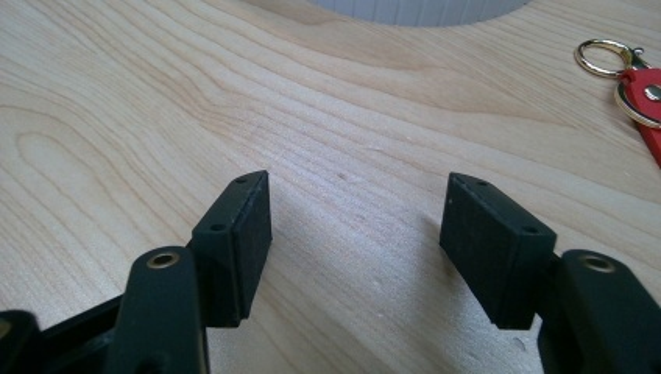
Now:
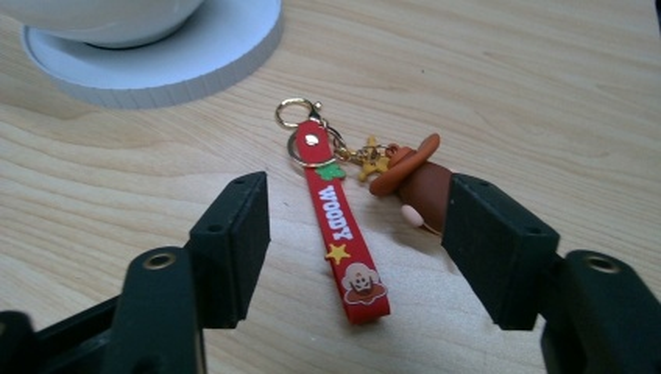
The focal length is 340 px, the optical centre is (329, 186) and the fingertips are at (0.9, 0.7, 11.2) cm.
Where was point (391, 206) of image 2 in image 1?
out of view
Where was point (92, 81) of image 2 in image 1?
out of view
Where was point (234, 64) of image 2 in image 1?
out of view
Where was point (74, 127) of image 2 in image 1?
[319, 34]
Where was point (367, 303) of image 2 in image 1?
out of view
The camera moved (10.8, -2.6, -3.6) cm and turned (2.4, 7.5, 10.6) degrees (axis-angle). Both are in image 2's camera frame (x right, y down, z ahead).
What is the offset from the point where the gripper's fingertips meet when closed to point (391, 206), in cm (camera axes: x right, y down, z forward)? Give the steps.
Match in image 1: out of view, so can't triangulate
Depth ~ 17.0 cm
Right of the camera = (x - centre x) * depth / focal length = (391 - 329) * 17.0 / 340 = 3.1 cm
Down from the camera = (y - centre y) * depth / focal length = (206 - 186) * 17.0 / 340 = 1.0 cm
From the fingertips = (right, down, depth) - fingertips = (3.1, 1.0, 17.0) - (0.9, 0.7, 11.2) = (2.2, 0.3, 5.8) cm
Would the fingertips close on that exact spot? no
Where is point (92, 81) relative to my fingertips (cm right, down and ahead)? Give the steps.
Match in image 1: out of view, so can't triangulate
Depth ~ 19.2 cm
Right of the camera = (x - centre x) * depth / focal length = (92 - 329) * 19.2 / 340 = -13.4 cm
Down from the camera = (y - centre y) * depth / focal length = (81 - 186) * 19.2 / 340 = -5.9 cm
From the fingertips = (right, down, depth) - fingertips = (-13.4, -5.9, 19.2) - (0.9, 0.7, 11.2) = (-14.3, -6.6, 8.0) cm
Would the fingertips close on that exact spot? no
